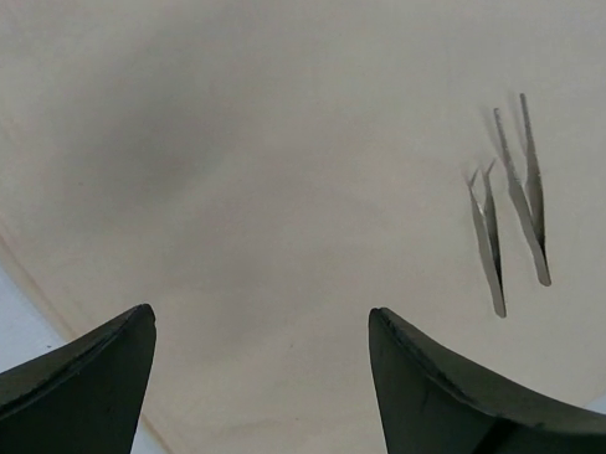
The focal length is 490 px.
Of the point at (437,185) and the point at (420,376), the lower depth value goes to the point at (420,376).
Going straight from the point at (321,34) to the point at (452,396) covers 9.0 in.
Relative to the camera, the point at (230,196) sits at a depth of 10.6 in.
